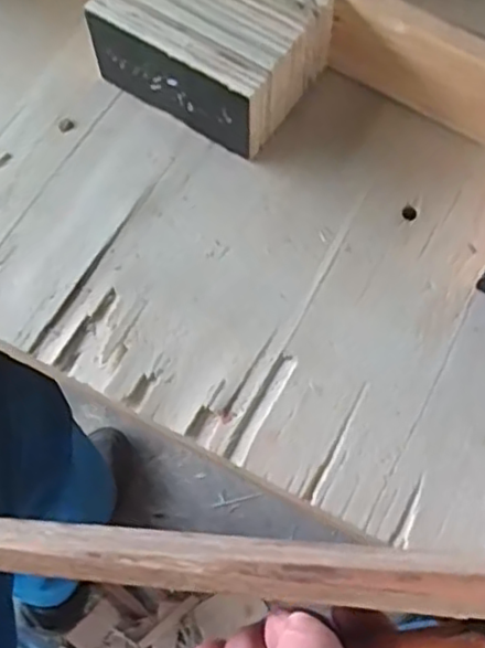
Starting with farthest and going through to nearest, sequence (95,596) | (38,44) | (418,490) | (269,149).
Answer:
1. (95,596)
2. (38,44)
3. (269,149)
4. (418,490)

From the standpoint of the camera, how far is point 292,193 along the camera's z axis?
1.508 ft

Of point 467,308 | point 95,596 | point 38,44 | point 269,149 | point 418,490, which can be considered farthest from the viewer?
point 95,596

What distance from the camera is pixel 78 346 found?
0.41m

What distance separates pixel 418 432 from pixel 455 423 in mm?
22

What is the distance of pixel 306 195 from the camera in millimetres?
459

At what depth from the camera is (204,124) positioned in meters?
0.46

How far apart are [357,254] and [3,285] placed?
0.21 m

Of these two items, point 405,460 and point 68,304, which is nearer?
point 405,460

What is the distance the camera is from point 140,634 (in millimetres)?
942

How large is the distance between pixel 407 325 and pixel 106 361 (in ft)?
0.57

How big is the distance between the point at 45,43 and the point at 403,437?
37.2 centimetres

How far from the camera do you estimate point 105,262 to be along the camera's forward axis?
0.44 metres

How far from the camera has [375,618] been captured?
1.119 feet

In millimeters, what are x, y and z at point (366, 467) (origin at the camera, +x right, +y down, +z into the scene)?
(66, 76, 383)

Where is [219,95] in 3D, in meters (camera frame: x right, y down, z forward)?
(-0.014, -0.135, 0.437)

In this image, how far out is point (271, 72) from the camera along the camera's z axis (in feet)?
1.39

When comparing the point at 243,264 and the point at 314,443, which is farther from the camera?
the point at 243,264

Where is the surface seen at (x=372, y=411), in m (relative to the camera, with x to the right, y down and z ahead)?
(0.071, 0.048, 0.397)

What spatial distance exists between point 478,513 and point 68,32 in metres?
0.42

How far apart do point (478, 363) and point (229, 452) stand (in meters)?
0.15

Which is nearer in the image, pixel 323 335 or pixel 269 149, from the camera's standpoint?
pixel 323 335

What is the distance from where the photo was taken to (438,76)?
17.68 inches
